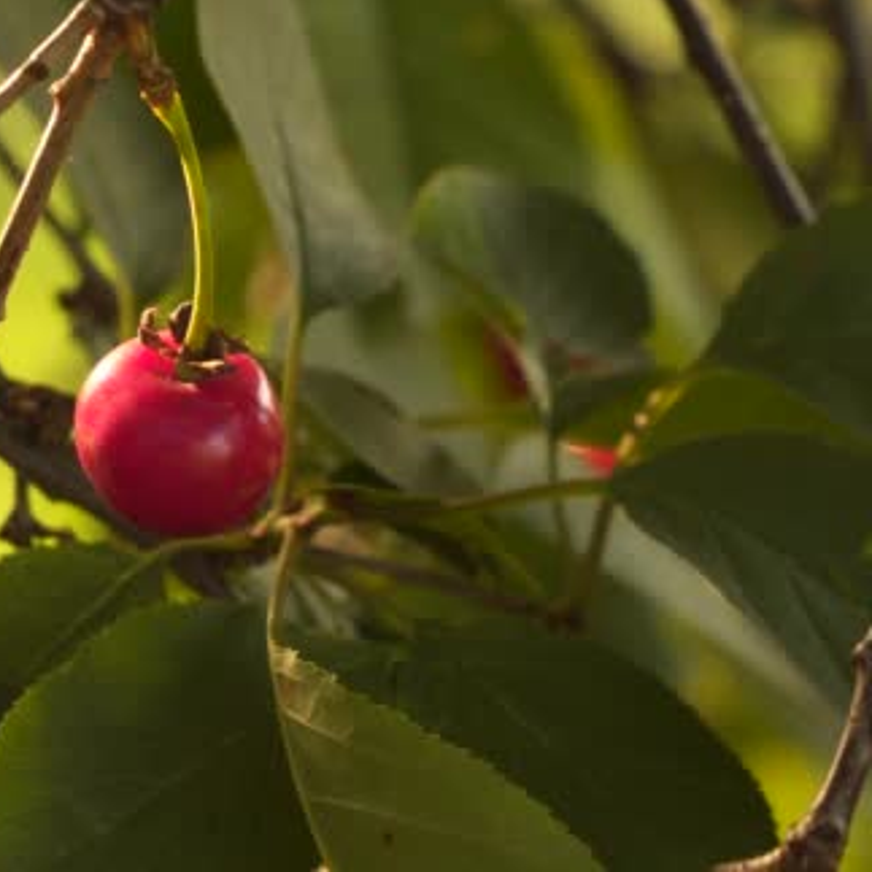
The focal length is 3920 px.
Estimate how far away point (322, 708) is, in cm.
33.8
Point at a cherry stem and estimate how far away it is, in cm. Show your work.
Position in the image: (198, 217)
Edges: (174, 87), (203, 346)
Span in the image = √((203 − 174)² + (346 − 87)²) = 261 px
True span ≈ 2.3 cm
Depth = focal length × true span / span in the image = 3920 × 2.3 / 261 = 34.5 cm
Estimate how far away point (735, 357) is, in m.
0.415
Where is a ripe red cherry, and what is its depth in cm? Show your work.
Position in the image: (176, 438)
Edges: (76, 400), (274, 476)
Span in the image = √((274 − 76)² + (476 − 400)²) = 212 px
True span ≈ 2.0 cm
Depth = focal length × true span / span in the image = 3920 × 2.0 / 212 = 37.0 cm
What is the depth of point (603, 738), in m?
0.368
